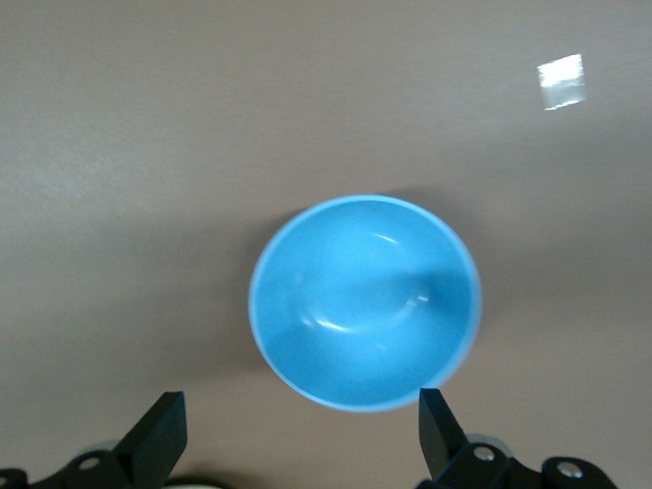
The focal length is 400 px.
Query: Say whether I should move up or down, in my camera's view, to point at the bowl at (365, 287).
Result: up
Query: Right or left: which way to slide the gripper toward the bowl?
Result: right
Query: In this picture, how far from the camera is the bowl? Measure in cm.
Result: 27.6
